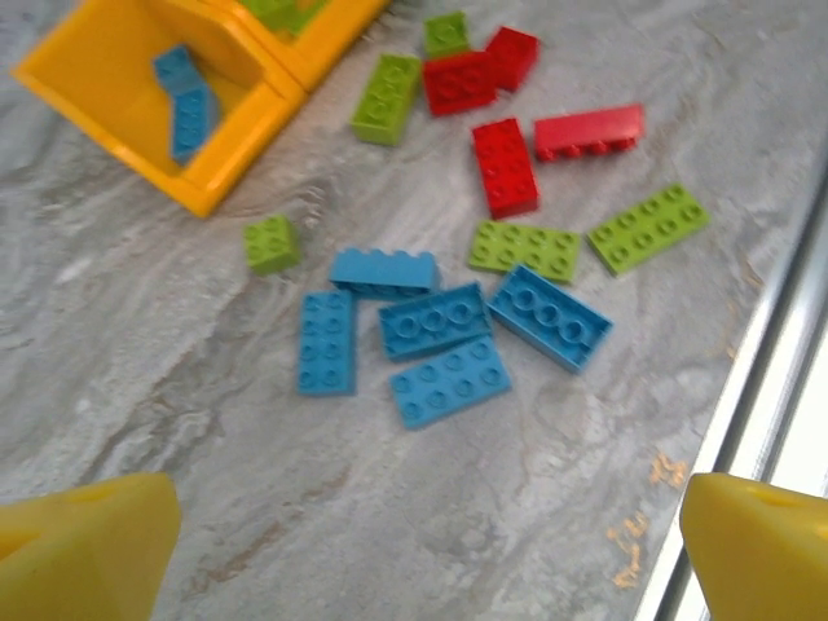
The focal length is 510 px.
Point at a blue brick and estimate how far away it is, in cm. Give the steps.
Position in the image: (434, 337)
Opposite edges: (382, 338), (488, 308)
Span in pixels = √((488 − 382)² + (338 − 308)²) = 110 px
True span ≈ 6.5 cm
Distance from the camera = focal length × true span ÷ span in pixels = 510 × 6.5 ÷ 110 = 30.1 cm
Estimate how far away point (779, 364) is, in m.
0.270
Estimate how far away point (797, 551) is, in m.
0.065
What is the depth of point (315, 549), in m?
0.289
